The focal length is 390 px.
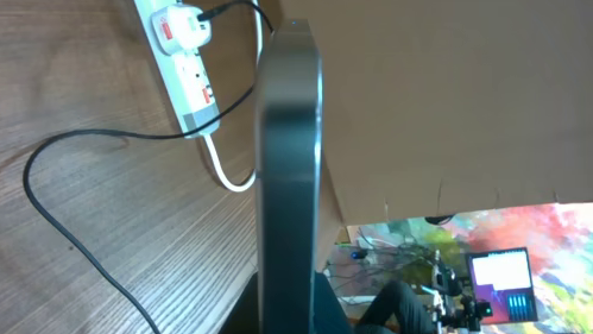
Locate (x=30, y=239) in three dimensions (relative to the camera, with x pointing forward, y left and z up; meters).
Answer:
(0.294, 0.207, -0.056)

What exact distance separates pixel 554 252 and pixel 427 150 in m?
2.142

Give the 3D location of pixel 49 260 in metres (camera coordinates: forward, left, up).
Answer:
(0.305, 0.198, -0.075)

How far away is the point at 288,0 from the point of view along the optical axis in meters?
0.769

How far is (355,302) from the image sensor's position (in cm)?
249.0

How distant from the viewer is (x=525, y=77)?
0.670 metres

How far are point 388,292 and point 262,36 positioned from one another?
138.2cm

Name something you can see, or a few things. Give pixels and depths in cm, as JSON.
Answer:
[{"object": "socket", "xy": [191, 82], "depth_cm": 45.6}, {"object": "phone", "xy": [289, 167], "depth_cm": 5.6}]

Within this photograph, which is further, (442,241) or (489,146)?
(442,241)

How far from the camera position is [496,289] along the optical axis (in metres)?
2.359

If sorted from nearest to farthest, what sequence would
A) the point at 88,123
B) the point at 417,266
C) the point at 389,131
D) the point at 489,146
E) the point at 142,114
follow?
the point at 88,123, the point at 142,114, the point at 489,146, the point at 389,131, the point at 417,266

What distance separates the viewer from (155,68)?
17.30 inches

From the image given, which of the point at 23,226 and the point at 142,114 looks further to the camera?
the point at 142,114

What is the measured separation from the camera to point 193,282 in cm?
44.9

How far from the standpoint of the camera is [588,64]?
0.631 meters

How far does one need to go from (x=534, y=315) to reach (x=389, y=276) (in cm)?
87.8

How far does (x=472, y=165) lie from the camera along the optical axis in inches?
30.23

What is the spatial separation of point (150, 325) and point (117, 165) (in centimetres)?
16.1
